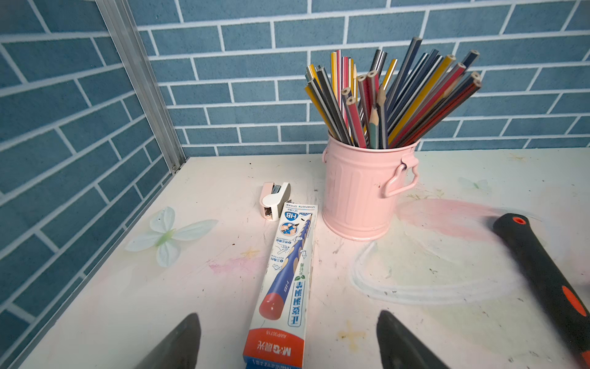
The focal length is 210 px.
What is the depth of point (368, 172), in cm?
19.7
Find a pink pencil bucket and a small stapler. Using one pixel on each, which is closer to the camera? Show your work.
Pink pencil bucket: pixel (365, 174), depth ≈ 19.9 cm
Small stapler: pixel (275, 194), depth ≈ 28.8 cm
Compare the depths: 19.9 < 28.8
Closer: pink pencil bucket
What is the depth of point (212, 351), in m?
0.173
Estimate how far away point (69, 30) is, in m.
0.290
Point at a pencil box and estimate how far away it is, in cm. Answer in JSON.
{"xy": [275, 341], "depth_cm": 15.8}
